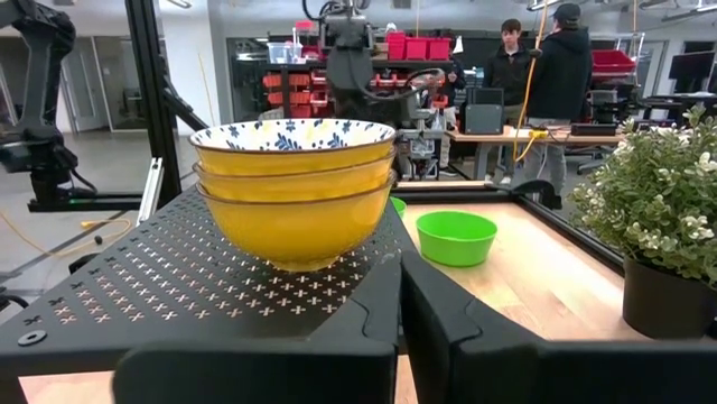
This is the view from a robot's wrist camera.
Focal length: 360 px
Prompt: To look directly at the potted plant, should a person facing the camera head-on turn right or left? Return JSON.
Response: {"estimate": "left"}

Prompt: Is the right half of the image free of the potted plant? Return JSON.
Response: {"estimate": "no"}

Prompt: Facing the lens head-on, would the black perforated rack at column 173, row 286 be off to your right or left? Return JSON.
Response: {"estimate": "right"}

